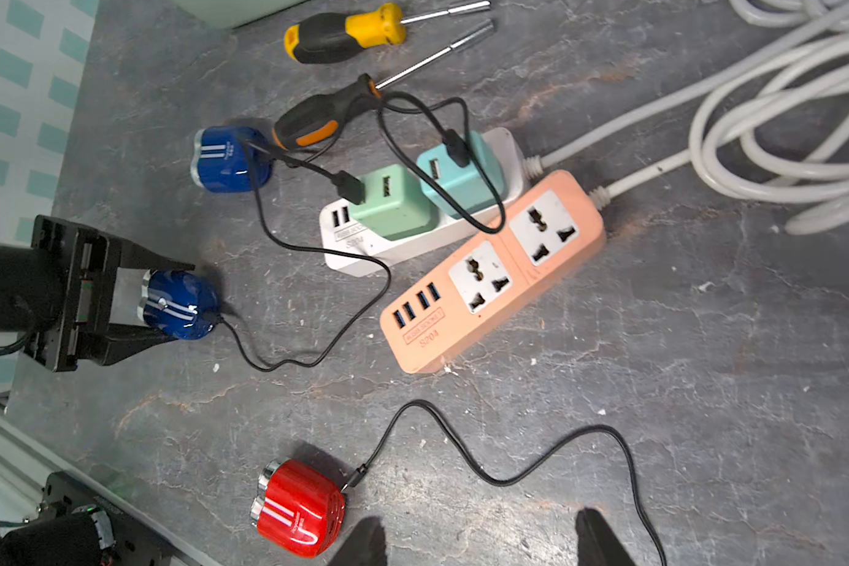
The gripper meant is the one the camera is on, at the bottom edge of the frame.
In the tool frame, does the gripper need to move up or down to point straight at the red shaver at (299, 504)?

Down.

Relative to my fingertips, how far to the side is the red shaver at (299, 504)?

Left: 13.1cm.

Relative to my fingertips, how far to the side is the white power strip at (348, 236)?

Left: 9.8cm.

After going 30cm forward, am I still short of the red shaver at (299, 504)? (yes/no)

No.

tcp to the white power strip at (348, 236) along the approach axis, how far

23.8cm.

